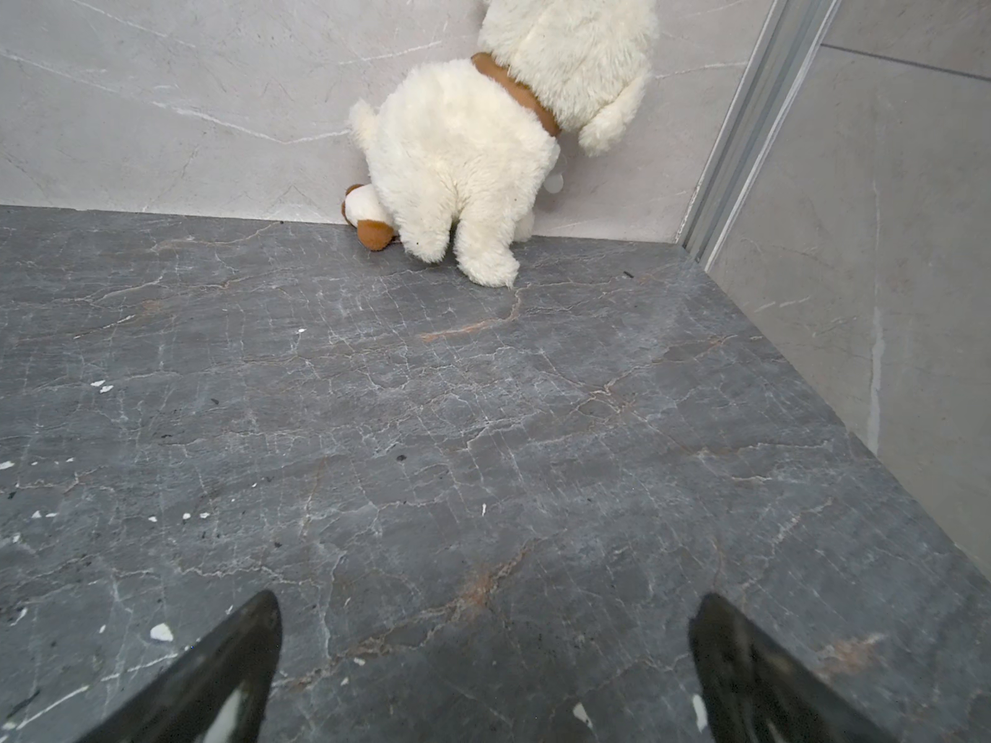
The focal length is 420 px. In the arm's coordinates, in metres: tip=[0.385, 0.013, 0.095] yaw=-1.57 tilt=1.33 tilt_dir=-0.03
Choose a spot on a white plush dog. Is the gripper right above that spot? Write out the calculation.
White plush dog: at (475, 147)
Where the gripper would land: (468, 715)
Gap right in the picture ≈ -0.020 m
Gap up in the picture ≈ 0.278 m
Picture right, in the arm's axes = (cos(yaw), sin(yaw)) = (cos(-1.57), sin(-1.57)) = (0.001, -1.000)
Picture up, in the arm's axes = (-sin(yaw), cos(yaw)) = (1.000, 0.001)
Move = gap right × picture right + gap up × picture up = -0.020 × (0.001, -1.000) + 0.278 × (1.000, 0.001) = (0.278, 0.020) m
Goal = tip + move = (0.385, 0.013) + (0.278, 0.020) = (0.663, 0.033) m
Distance to move = √(0.278² + 0.020²) = 0.279 m
Lined up (within 0.02 m)? 0.279 ≥ 0.02, so no
